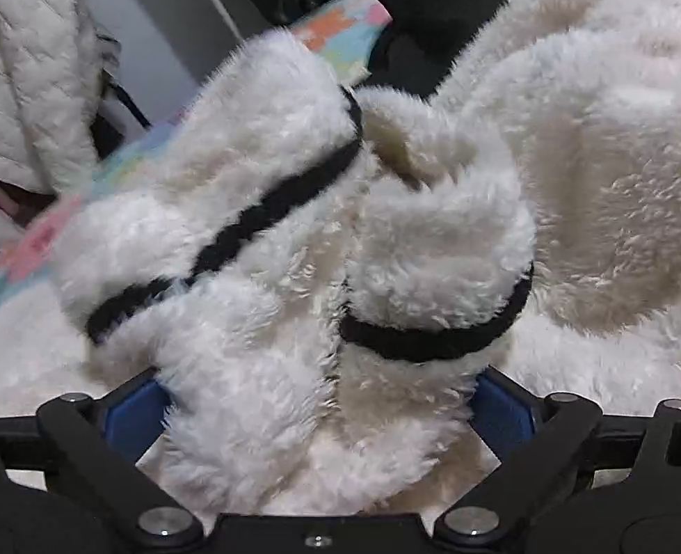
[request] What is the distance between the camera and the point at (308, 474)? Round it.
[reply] 12 centimeters
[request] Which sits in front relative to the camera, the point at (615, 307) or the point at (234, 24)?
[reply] the point at (615, 307)
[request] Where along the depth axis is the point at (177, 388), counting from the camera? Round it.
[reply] 11 centimeters
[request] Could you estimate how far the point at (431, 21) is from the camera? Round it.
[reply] 31 centimeters
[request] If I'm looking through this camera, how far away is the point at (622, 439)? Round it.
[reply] 8 centimeters
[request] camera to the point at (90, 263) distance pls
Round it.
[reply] 13 centimeters
